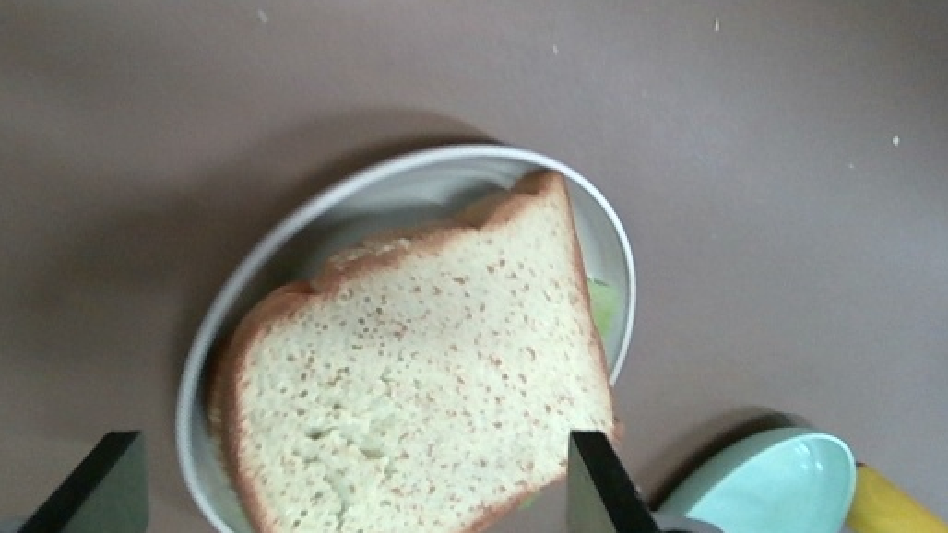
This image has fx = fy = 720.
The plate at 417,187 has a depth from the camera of 270mm.
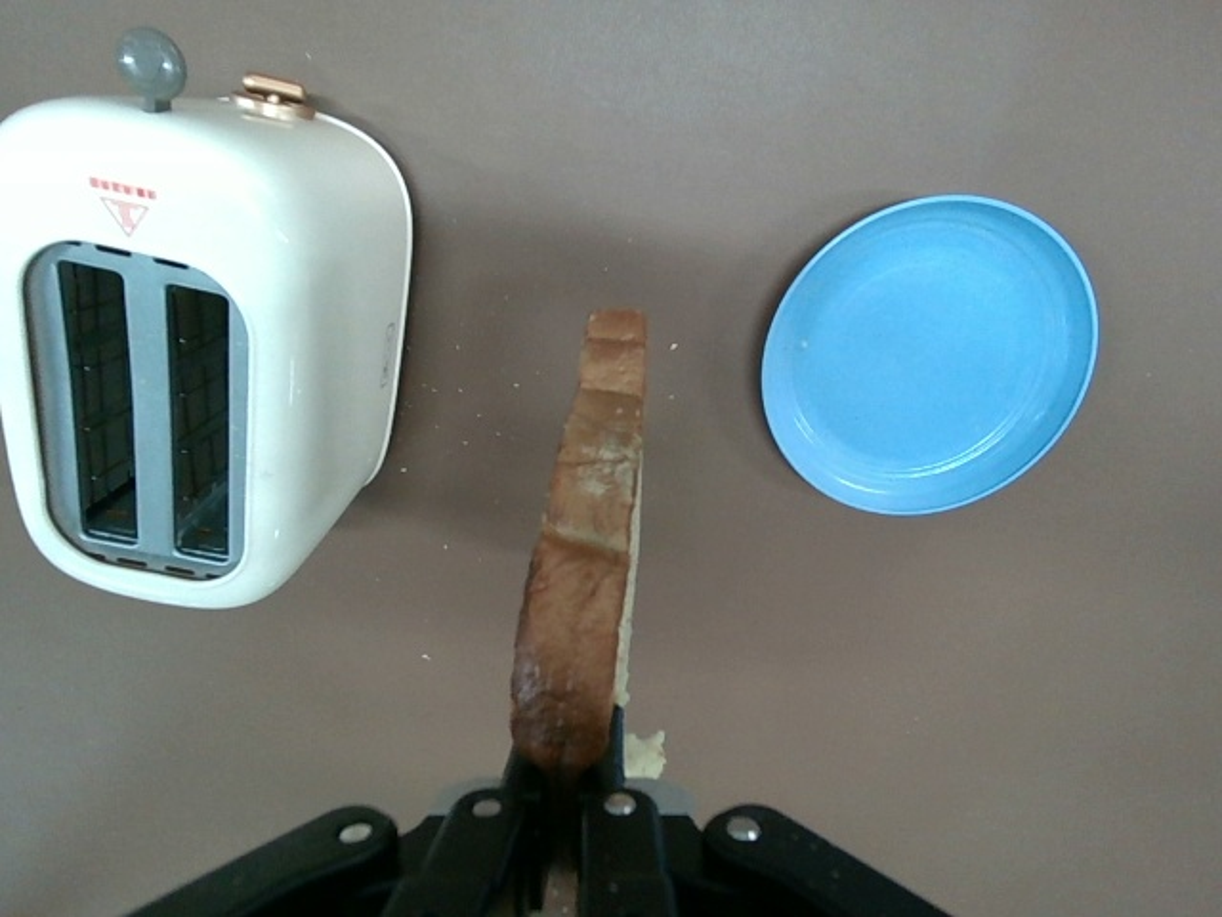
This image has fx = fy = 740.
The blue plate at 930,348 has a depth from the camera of 456mm.
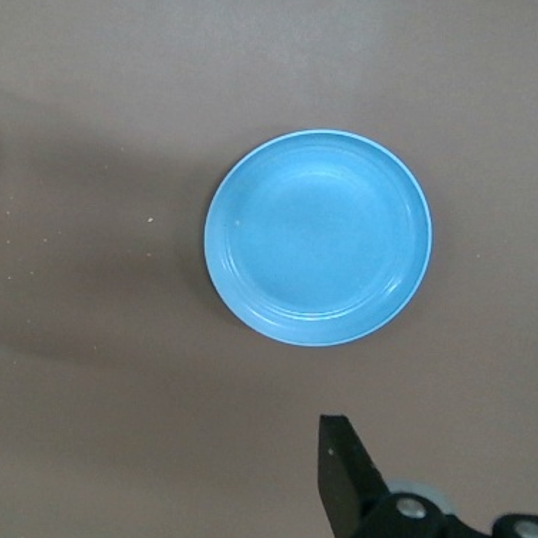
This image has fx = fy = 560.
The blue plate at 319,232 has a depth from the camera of 506mm.
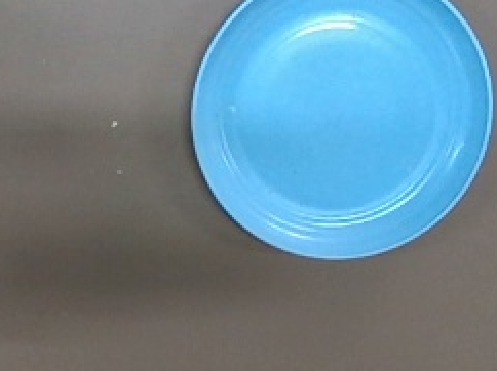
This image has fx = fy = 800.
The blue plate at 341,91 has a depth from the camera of 538mm.
